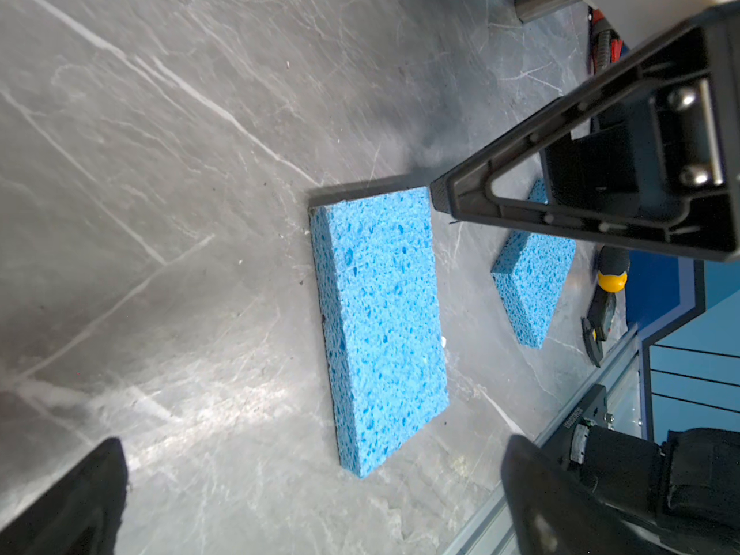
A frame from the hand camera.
Question: From fingertips to the blue sponge located at (373, 236), what's the distance in m? Tell me briefly.
Answer: roughly 0.109 meters

